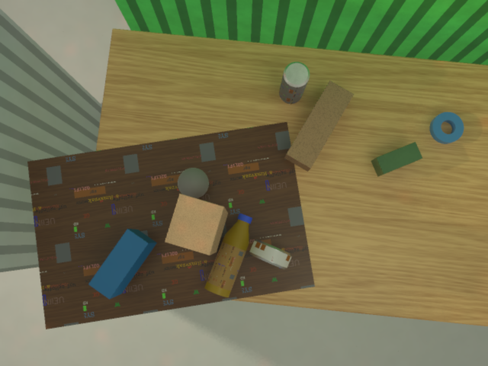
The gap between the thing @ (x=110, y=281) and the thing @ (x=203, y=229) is 5.1 cm.
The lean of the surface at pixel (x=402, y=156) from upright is 90°.
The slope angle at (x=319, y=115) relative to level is 0°.
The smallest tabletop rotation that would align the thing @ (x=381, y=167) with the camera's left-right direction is 22°.
